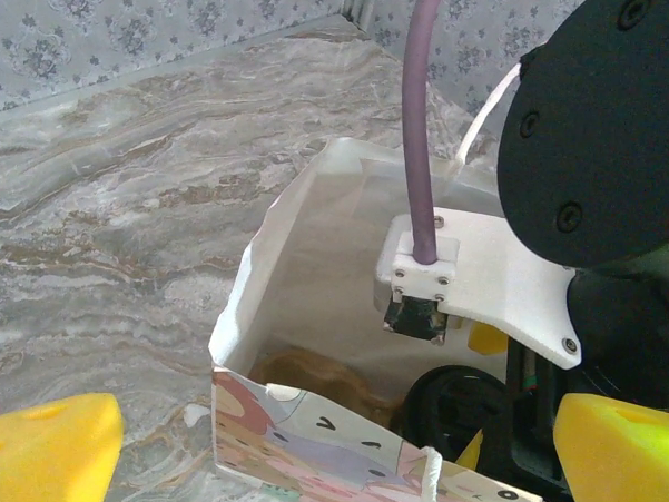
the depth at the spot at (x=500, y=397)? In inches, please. 11.2 inches.
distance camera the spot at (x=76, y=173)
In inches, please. 18.8 inches.
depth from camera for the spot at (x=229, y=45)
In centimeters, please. 68.4 centimeters.
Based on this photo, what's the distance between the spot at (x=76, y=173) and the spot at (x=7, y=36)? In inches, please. 6.7 inches.
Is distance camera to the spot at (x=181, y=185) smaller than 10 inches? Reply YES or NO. NO.
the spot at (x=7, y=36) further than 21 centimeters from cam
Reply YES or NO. YES.
